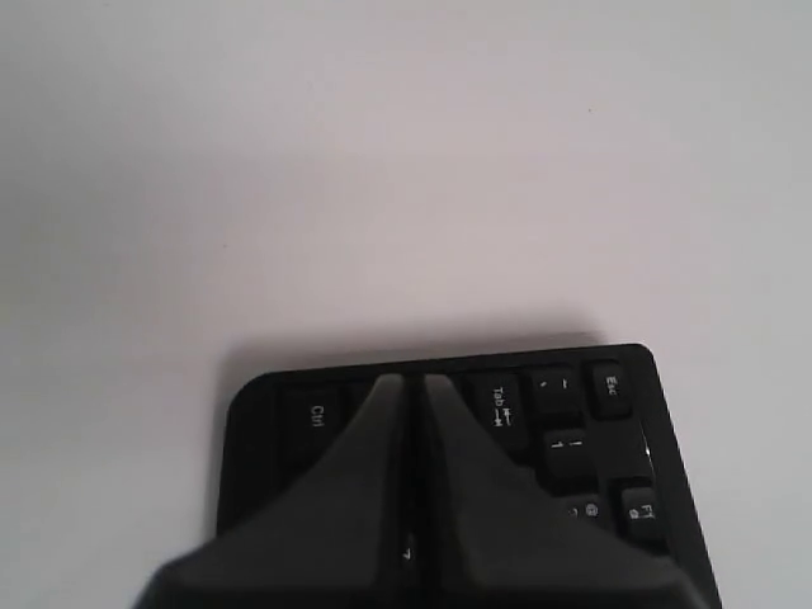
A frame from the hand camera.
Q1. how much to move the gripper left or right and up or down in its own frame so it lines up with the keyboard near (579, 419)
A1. It's 0.05 m right and 0.04 m down in the gripper's frame.

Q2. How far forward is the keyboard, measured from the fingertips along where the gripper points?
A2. Around 0.07 m to go.

